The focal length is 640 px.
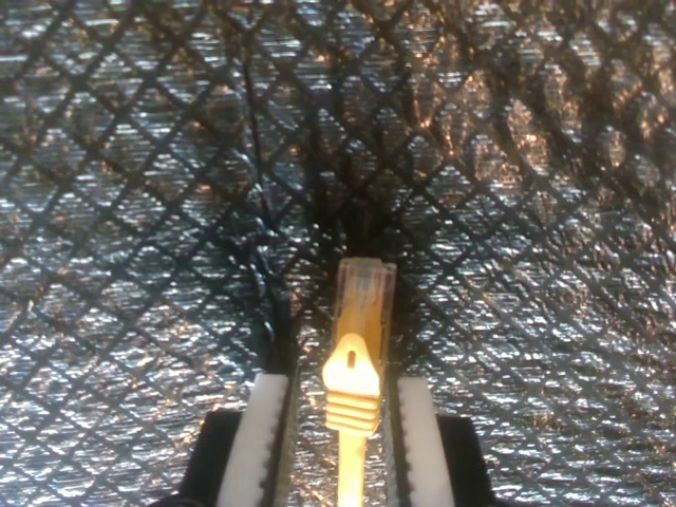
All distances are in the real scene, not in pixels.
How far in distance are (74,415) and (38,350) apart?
1.7 centimetres

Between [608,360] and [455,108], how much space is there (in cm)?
7.0

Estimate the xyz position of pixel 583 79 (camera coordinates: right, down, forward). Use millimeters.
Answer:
(45, -33, 124)

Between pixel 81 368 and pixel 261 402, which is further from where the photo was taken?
pixel 81 368

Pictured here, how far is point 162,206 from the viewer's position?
4.99 inches

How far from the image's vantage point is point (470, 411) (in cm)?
15.0

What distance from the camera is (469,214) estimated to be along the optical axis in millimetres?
132

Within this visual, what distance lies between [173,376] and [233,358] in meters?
0.014

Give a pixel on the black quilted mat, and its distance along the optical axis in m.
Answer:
(528, 210), 0.133 m

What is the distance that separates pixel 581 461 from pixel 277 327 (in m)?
0.082

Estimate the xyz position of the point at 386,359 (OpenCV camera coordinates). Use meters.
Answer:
(0.008, 0.022, 0.130)

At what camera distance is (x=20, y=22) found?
0.367ft

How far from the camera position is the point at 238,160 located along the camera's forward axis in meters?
0.125

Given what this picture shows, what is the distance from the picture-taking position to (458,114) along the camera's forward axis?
0.408 ft

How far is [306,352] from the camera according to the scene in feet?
0.466

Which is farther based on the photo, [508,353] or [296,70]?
[508,353]

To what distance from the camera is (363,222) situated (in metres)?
0.131

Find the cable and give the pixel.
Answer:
(359, 370)
